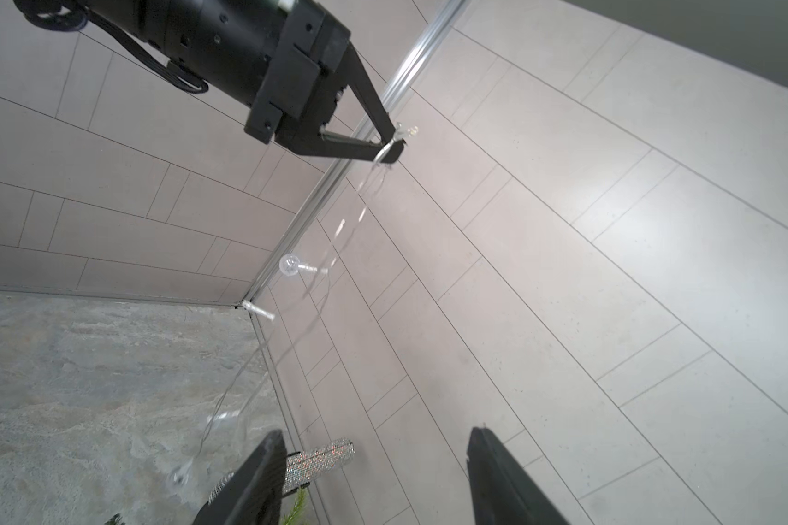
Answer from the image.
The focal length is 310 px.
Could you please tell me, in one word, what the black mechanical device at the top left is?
Gripper
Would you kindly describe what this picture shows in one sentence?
A black robotic gripper holds a thin, clear, dangling strand in front of pale panelled walls, with a mottled grey surface and a sparkly object lower down.
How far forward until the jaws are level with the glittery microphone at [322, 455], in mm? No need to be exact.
235mm
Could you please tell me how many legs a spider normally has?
A spider normally has eight legs.
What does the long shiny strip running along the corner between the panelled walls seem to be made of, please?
It seems to be made of metal.
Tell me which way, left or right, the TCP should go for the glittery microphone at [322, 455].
Left
